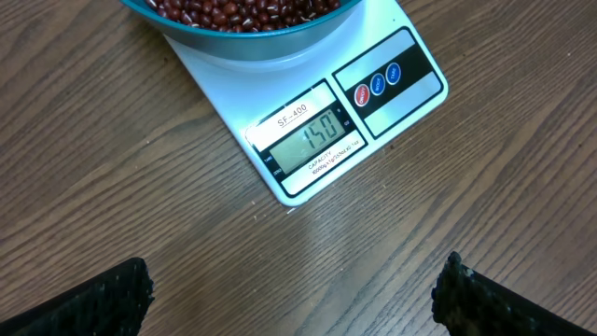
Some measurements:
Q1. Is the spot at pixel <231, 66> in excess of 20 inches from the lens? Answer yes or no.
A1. no

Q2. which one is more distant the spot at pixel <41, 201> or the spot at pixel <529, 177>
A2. The spot at pixel <529, 177> is deeper.

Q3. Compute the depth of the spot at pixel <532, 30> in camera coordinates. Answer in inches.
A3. Maybe 9.9 inches.

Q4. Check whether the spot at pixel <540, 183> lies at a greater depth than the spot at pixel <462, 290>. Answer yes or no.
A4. yes

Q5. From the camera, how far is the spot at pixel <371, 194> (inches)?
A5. 9.0 inches.

